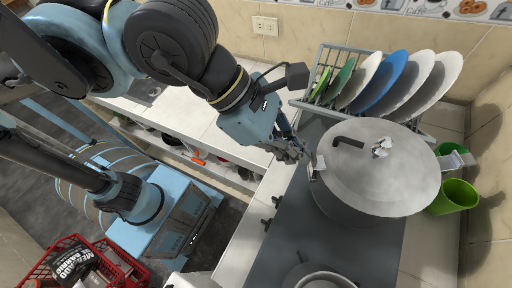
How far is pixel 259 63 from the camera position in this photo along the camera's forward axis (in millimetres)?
967

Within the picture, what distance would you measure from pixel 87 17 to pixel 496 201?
2.537ft

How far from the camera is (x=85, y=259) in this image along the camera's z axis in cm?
107.3

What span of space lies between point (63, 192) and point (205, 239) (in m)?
0.872

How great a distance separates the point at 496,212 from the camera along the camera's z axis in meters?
0.432

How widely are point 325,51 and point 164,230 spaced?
3.505ft

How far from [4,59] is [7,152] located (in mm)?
364

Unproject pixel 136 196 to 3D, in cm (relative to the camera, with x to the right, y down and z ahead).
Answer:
(-48.0, 21.1, 80.3)

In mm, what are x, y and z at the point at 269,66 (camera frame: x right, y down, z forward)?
(64, -368, 948)

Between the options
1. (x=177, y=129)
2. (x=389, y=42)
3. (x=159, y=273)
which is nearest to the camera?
(x=389, y=42)

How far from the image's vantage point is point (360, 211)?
1.055 feet

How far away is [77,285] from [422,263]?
1420mm

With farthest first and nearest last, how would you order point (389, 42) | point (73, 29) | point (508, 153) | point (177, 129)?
point (177, 129) → point (389, 42) → point (508, 153) → point (73, 29)

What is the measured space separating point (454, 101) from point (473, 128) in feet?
0.452

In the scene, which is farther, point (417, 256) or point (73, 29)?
point (417, 256)

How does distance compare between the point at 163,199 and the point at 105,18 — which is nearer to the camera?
the point at 105,18

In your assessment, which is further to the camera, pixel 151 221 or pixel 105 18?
pixel 151 221

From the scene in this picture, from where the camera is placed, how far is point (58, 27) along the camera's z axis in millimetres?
170

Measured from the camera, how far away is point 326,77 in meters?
0.567

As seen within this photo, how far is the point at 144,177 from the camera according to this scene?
105.9cm

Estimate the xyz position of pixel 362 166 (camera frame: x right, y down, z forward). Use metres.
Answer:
(0.185, 0.039, 0.348)

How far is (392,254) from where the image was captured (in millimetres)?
429

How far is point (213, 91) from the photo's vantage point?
0.730ft
